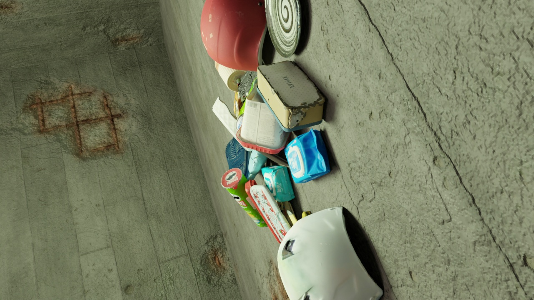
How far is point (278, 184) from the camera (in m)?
1.039
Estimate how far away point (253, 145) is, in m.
0.943
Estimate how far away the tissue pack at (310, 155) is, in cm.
80.6
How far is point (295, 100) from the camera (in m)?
0.736
